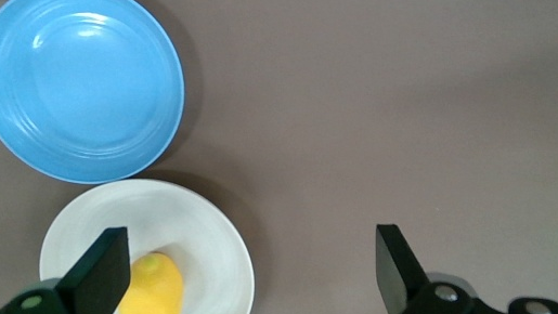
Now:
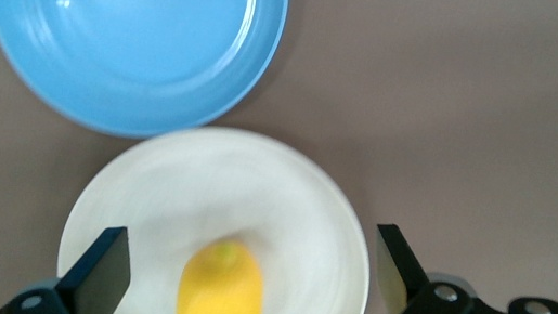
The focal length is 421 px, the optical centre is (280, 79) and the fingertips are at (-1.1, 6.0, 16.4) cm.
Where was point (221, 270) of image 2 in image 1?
[146, 275]
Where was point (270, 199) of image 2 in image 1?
[188, 223]
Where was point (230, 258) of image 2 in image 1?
[153, 266]
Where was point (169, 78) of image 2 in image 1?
[111, 140]
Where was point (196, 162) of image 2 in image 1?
[134, 198]
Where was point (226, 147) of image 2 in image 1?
[154, 188]
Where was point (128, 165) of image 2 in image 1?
[85, 201]
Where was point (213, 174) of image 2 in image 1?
[147, 206]
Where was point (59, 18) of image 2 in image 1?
[29, 101]
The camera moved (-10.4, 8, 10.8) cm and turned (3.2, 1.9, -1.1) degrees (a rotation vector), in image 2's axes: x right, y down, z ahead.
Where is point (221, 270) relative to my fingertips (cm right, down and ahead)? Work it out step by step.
Match in image 1: (146, 275)
Lens distortion: small
Without the rotation = (146, 275) rotated by (-3.2, -1.9, 1.1) degrees = (122, 304)
Parallax in x = 122 − 221 = -99 px
Pixels from centre = 122 − 280 = -158 px
Depth = (focal length × move right − pixels from centre × move ahead) / parallax = (421 × (-10.4) − (-158) × 10.8) / (-99) = (-4378.4 − (-1706.4)) / (-99) = -2672 / (-99) = 27.0 cm
Right of the camera = (x − centre x) × depth / focal length = (221 − 280) × 27.0 / 421 = -3.8 cm
Down from the camera = (y − centre y) × depth / focal length = (270 − 79) × 27.0 / 421 = 12.2 cm
From the fingertips = (right, down, depth) − fingertips = (-3.8, 12.2, 27.0) − (-1.1, 6.0, 16.4) = (-2.7, 6.2, 10.6) cm
Between the fingers? no
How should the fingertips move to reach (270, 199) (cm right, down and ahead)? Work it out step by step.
Match in image 1: (188, 223)
Lens distortion: small
Without the rotation = (188, 223) rotated by (-3.2, -1.9, 1.1) degrees = (168, 249)
Parallax in x = 168 − 270 = -102 px
Pixels from centre = 168 − 280 = -112 px
Depth = (focal length × move right − pixels from centre × move ahead) / parallax = (421 × (-10.4) − (-112) × 10.8) / (-102) = (-4378.4 − (-1209.6)) / (-102) = -3168.8 / (-102) = 31.1 cm
Right of the camera = (x − centre x) × depth / focal length = (270 − 280) × 31.1 / 421 = -0.7 cm
Down from the camera = (y − centre y) × depth / focal length = (199 − 79) × 31.1 / 421 = 8.9 cm
From the fingertips = (right, down, depth) − fingertips = (-0.7, 8.9, 31.1) − (-1.1, 6.0, 16.4) = (0.4, 2.9, 14.7) cm
Between the fingers? no
